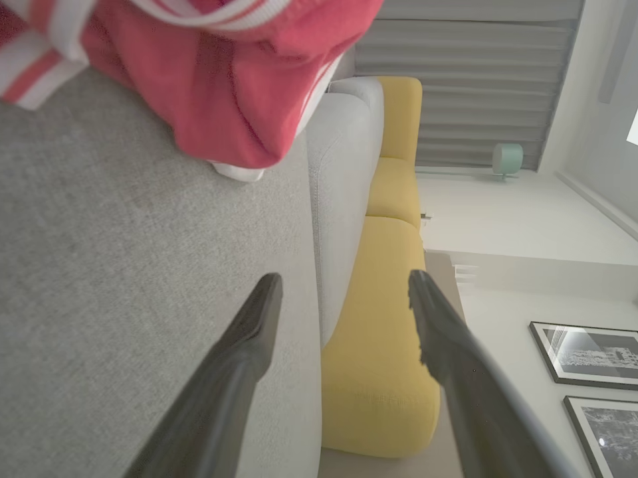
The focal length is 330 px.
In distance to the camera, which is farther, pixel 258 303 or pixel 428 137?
pixel 428 137

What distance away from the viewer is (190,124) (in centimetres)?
13.6

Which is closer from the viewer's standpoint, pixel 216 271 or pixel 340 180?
pixel 216 271

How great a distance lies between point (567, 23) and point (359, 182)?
133.78 inches

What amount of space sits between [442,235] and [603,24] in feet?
8.818

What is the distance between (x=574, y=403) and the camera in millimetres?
1305

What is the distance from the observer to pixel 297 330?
358mm

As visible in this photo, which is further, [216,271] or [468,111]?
[468,111]

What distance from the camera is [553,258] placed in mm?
1947

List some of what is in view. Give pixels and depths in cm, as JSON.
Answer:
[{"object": "garment", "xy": [223, 87], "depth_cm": 12.8}]

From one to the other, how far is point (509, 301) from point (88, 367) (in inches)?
90.61

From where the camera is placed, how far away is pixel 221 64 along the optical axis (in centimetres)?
12.1

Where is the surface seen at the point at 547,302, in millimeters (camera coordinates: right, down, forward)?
(1468, 407, 1948)

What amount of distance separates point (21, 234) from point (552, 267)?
2443mm

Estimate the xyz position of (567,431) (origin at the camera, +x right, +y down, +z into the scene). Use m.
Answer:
(1.046, 0.816, 1.224)

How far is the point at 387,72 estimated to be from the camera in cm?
344.5

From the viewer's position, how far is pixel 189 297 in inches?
6.66

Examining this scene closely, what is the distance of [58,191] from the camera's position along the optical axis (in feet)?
0.348
